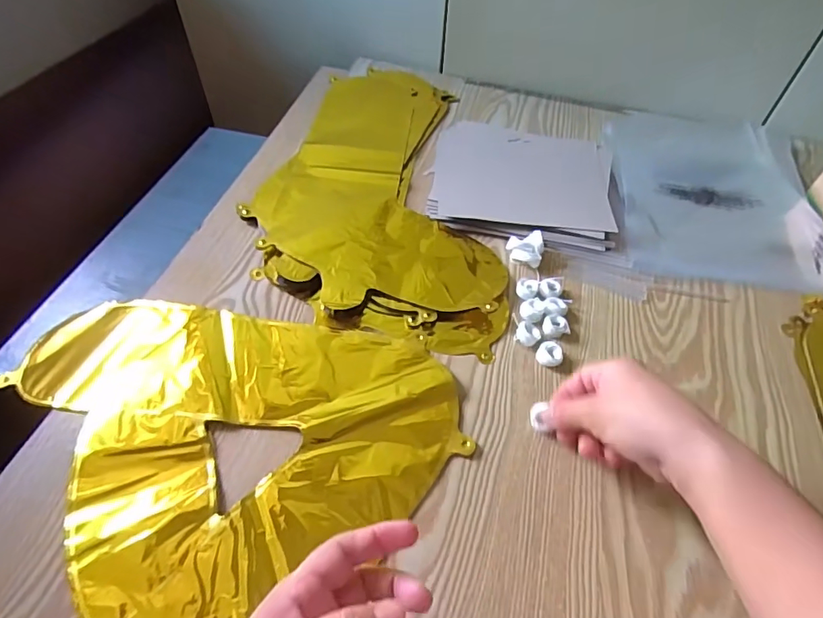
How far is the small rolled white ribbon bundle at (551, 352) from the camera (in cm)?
42.3
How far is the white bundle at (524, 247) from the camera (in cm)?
49.1
